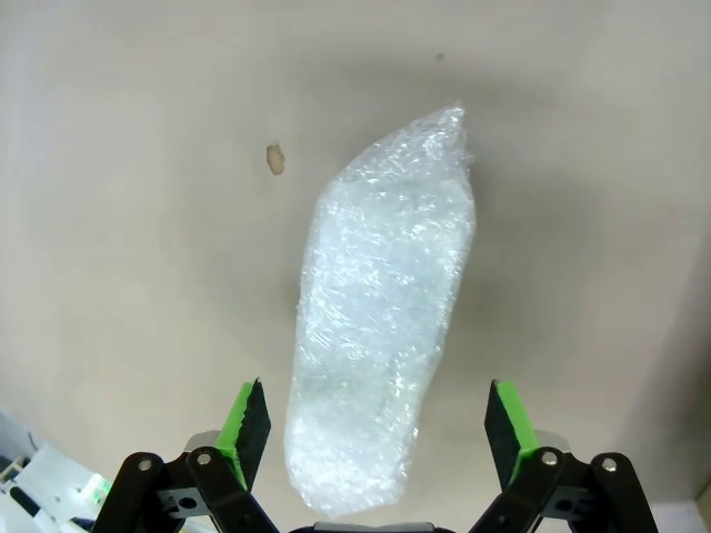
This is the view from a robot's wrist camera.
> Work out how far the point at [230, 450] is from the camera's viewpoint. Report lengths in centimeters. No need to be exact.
10 centimeters
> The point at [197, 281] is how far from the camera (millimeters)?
235 millimeters
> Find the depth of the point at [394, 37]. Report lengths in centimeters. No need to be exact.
17 centimeters
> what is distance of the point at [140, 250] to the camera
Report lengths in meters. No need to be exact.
0.24 meters
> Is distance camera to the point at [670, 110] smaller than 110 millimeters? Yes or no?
no
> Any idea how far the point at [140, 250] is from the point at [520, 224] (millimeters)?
228 millimeters
